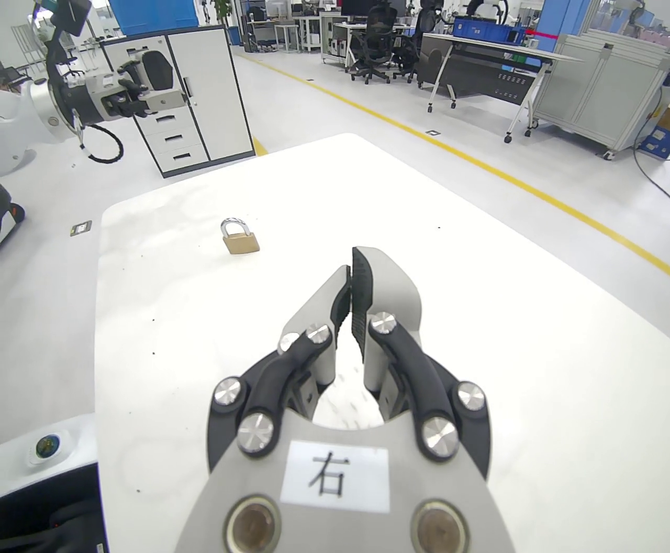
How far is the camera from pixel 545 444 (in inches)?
8.19

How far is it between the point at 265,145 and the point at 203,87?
2.128 feet

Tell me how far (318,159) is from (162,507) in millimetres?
593

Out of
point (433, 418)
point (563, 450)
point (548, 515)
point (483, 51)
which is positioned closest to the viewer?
point (433, 418)

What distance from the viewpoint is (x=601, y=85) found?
1.781m

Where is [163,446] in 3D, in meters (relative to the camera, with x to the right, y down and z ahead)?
(-0.168, 0.172, 0.219)

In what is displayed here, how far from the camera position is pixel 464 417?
66 mm

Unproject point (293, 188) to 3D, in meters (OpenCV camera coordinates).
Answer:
(-0.093, -0.150, 0.495)

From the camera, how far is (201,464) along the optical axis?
0.209 m

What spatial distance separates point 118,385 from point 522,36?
10.523ft

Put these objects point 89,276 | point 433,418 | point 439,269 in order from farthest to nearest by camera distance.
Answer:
point 89,276
point 439,269
point 433,418

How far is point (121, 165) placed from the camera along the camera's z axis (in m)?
2.008

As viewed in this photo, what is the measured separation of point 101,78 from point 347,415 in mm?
502

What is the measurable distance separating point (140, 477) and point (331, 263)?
30.1 centimetres

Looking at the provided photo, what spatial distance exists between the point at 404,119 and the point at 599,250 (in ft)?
6.690

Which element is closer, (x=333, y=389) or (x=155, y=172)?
(x=333, y=389)

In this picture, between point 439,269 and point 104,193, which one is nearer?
point 439,269

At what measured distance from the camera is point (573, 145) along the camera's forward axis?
2.106 metres

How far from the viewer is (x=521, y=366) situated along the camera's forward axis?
25.5 cm

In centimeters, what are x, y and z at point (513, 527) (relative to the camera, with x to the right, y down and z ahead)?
(13.0, 20.2, 17.3)

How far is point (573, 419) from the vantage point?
0.219 m

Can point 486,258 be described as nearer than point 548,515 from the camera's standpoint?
No

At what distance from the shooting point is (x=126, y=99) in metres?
0.308
